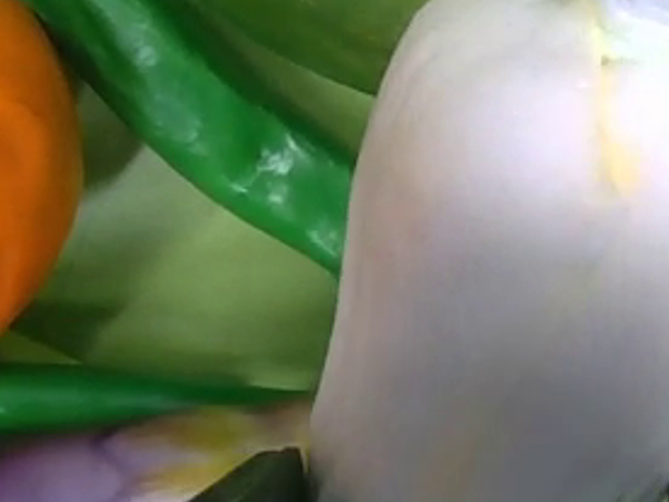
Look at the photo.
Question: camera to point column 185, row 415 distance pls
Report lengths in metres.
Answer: 0.185 m

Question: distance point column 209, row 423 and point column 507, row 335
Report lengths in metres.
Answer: 0.081 m

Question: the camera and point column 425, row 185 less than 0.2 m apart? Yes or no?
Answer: Yes

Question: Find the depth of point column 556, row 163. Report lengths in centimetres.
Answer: 10.6 cm

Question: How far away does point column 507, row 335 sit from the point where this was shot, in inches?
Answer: 4.5 in

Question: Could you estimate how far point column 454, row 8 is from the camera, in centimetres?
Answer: 11.7 cm

